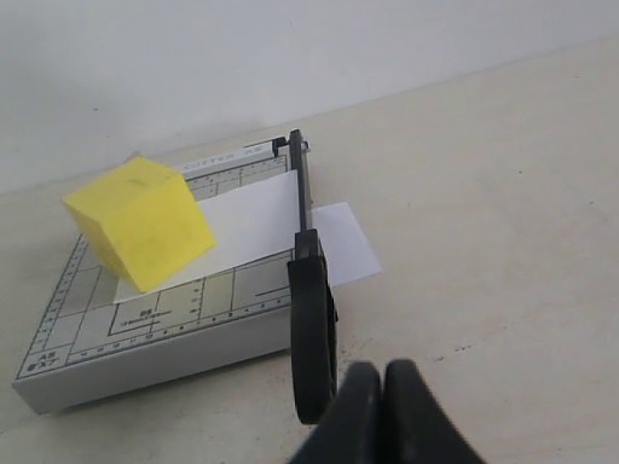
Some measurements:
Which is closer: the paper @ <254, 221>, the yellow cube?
yellow cube
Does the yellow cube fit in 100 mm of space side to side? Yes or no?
Yes
